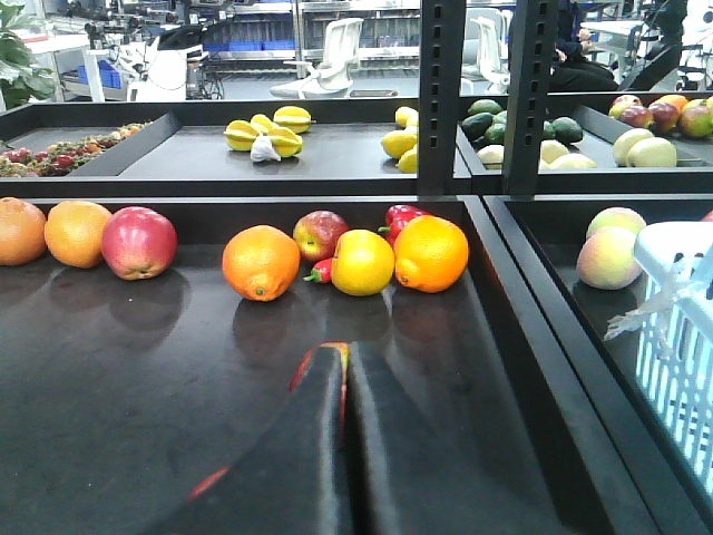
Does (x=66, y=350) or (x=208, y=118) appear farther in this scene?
(x=208, y=118)

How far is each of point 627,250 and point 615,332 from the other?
269mm

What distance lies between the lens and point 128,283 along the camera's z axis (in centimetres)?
74.8

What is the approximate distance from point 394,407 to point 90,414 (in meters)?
0.499

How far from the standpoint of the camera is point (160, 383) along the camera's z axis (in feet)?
1.796

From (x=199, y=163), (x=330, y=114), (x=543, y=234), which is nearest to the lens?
(x=543, y=234)

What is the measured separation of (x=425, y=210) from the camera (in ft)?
2.687

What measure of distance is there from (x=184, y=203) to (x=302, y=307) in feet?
0.922

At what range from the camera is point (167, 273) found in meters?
0.776

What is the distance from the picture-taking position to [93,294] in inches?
28.43

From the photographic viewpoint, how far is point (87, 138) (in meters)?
1.445

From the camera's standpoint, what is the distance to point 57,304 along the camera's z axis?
2.291 feet

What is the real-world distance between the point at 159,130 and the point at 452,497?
60.26 inches

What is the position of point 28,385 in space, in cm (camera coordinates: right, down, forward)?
(-31.0, 13.8, 55.1)

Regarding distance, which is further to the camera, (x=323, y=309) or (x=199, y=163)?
(x=199, y=163)

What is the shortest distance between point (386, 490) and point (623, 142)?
1.194 metres

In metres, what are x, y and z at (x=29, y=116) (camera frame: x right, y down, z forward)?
(-0.906, -0.373, 1.617)

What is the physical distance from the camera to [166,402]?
0.522m

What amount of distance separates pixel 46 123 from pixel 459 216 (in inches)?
54.64

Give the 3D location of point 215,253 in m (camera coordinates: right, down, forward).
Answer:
(-0.191, 0.013, 0.834)

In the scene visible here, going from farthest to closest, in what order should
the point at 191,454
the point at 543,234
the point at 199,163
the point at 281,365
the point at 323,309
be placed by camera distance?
the point at 199,163 → the point at 543,234 → the point at 323,309 → the point at 281,365 → the point at 191,454

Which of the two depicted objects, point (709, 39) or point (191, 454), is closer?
point (191, 454)

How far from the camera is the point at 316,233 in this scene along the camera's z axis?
2.440ft
